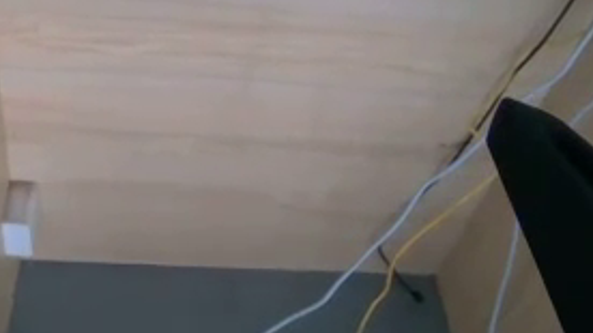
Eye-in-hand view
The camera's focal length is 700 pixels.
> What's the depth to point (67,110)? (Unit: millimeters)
892 millimeters
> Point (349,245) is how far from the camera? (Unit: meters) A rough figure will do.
1.20 meters
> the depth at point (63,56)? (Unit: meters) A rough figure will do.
0.83 meters
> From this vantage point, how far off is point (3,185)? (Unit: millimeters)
913 millimeters
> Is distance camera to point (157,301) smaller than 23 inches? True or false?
False
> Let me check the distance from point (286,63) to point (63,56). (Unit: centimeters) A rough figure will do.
27 centimeters
